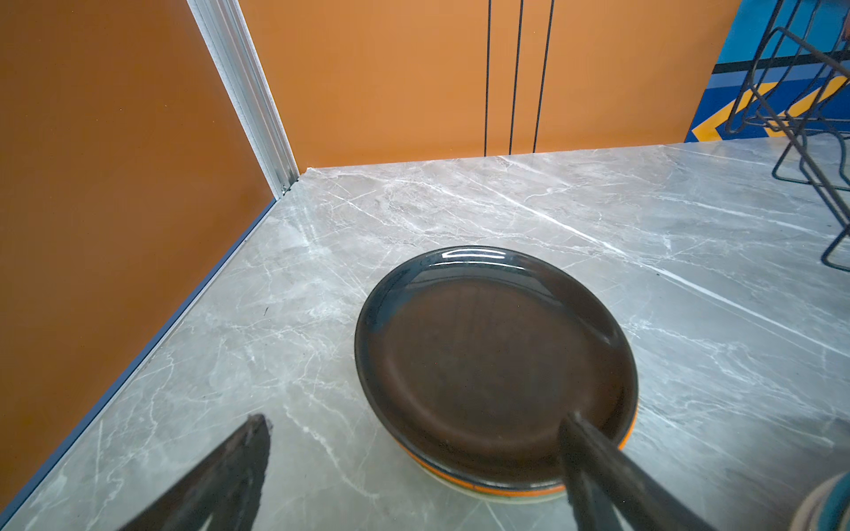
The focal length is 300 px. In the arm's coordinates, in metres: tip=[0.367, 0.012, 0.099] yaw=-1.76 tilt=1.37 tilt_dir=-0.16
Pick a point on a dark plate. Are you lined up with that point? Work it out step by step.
Dark plate: at (491, 347)
Spot straight below the gripper: (429, 516)
Gap right in the picture ≈ 0.042 m
Gap up in the picture ≈ 0.068 m
Picture right, in the arm's axes = (cos(yaw), sin(yaw)) = (cos(-1.76), sin(-1.76)) = (-0.188, -0.982)
Picture up, in the arm's axes = (-sin(yaw), cos(yaw)) = (0.982, -0.188)
Move = gap right × picture right + gap up × picture up = 0.042 × (-0.188, -0.982) + 0.068 × (0.982, -0.188) = (0.059, -0.054) m
Goal = tip + move = (0.367, 0.012) + (0.059, -0.054) = (0.426, -0.042) m
Length of the move = √(0.059² + (-0.054)²) = 0.080 m
Lined up (within 0.02 m)? 0.080 ≥ 0.02, so no
